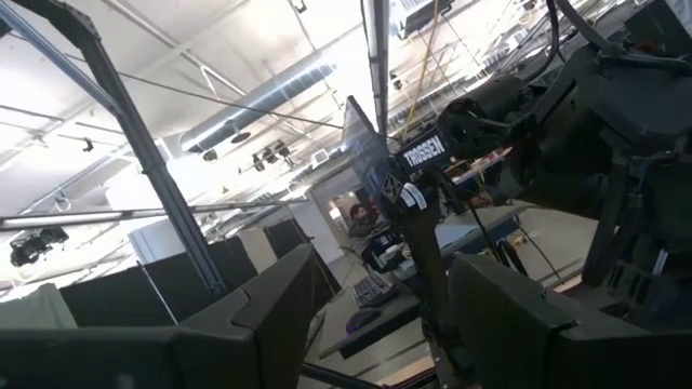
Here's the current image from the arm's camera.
The spot at pixel (597, 75) appears at a camera distance of 0.7 feet.
Checking the spot at pixel (146, 77) against the spot at pixel (319, 223), the farther from the camera turns out to be the spot at pixel (319, 223).
The camera's distance to the spot at pixel (55, 131) comes out to 9.4 feet.
Of the spot at pixel (304, 71) and the spot at pixel (87, 311), the one sitting further away is the spot at pixel (304, 71).
Measured in 3D, the distance from the spot at pixel (55, 131) to the spot at pixel (597, 75) is 12.2 feet.
Taking depth into account, the spot at pixel (304, 71) and the spot at pixel (319, 223) are 6.5 feet apart.
